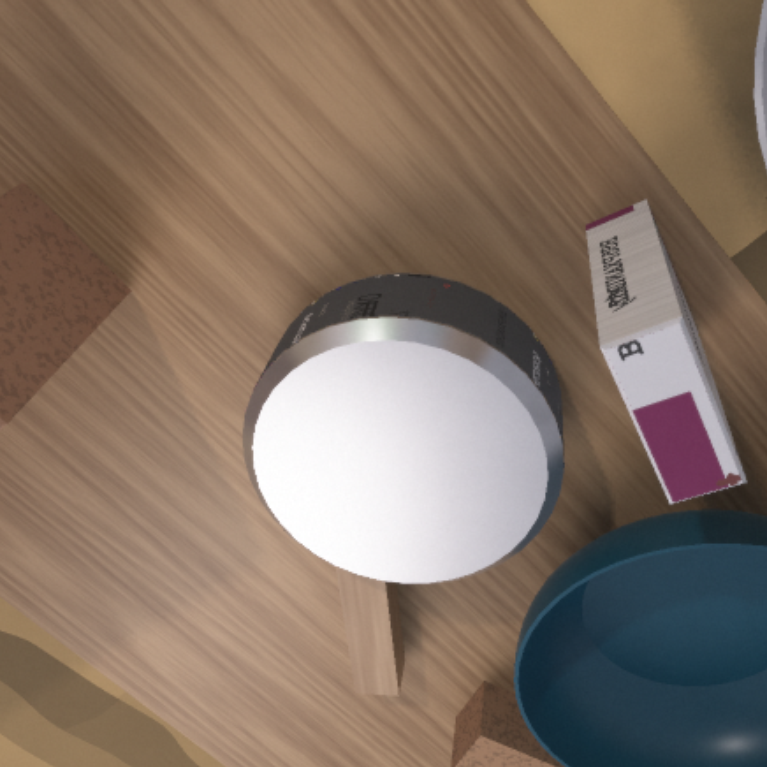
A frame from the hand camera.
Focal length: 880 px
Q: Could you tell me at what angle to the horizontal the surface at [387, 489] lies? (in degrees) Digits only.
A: 0
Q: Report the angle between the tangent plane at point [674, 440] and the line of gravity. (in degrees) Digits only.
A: 90
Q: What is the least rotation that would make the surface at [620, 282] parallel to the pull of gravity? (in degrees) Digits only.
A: 0
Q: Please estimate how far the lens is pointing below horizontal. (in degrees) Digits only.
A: 59
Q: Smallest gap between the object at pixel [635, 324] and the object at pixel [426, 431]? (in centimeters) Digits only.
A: 2.1
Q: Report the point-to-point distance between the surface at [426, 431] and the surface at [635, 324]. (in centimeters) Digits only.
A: 6.8
